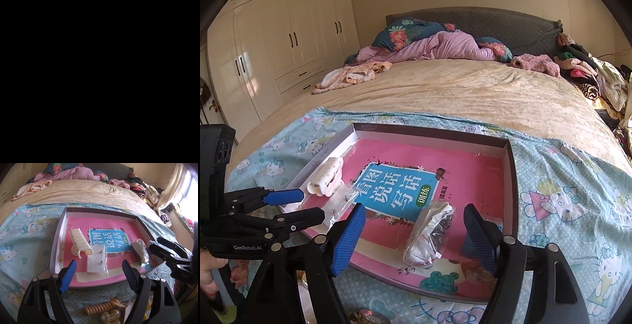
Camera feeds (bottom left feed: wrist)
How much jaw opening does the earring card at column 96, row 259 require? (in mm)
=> 41 millimeters
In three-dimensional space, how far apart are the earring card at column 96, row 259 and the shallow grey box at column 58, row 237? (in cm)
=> 9.9 centimeters
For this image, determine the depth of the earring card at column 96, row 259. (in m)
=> 0.155 meters
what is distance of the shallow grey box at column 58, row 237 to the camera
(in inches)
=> 6.1 inches
